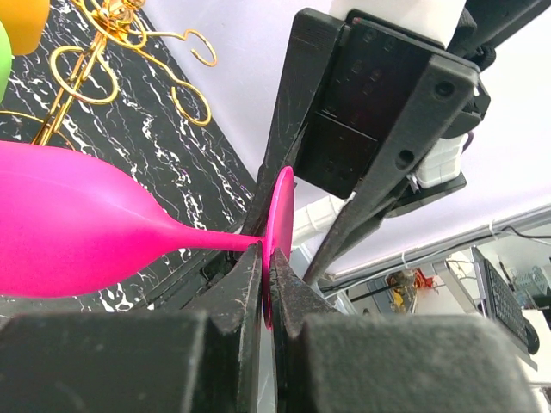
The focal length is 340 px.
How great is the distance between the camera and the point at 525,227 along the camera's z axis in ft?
2.28

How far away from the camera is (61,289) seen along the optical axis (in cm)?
15.2

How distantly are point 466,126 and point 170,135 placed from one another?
61.9 centimetres

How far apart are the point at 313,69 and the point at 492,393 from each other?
0.15 metres

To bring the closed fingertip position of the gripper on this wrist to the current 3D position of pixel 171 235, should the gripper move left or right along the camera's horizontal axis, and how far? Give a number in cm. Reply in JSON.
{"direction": "left", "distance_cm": 4.6}

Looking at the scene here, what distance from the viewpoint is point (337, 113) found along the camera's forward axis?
0.18 meters

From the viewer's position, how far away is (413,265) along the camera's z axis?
83.4 cm

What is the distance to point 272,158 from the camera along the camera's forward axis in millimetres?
167

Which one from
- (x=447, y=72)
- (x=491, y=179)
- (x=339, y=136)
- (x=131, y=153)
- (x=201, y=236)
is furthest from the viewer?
(x=491, y=179)

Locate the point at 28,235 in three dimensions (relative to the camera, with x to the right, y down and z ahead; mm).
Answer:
(-97, 11, 134)

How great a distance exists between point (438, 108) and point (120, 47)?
78.5cm

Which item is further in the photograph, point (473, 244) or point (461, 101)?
point (473, 244)

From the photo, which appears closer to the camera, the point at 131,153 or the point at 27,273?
the point at 27,273

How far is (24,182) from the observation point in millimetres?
134

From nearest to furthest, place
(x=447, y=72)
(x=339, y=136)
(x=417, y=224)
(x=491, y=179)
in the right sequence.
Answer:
(x=447, y=72) → (x=339, y=136) → (x=491, y=179) → (x=417, y=224)

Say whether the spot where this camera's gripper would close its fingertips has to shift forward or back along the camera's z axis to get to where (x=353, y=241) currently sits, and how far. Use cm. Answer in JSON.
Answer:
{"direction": "forward", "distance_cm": 4.3}

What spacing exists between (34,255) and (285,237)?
0.364 ft

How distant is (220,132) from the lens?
0.90 metres

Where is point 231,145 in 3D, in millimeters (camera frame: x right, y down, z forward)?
(-104, -170, 914)

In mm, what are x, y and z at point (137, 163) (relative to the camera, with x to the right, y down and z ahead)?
(-254, -88, 646)

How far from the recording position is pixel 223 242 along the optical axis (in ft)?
0.54

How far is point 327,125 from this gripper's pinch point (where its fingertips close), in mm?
83

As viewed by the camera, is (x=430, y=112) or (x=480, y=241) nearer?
(x=430, y=112)

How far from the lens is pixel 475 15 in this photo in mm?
189

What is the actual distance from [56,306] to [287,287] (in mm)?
467

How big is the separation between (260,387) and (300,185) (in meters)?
0.84

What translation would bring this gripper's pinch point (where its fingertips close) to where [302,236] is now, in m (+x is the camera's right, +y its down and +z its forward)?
(0.060, 0.030, 0.450)
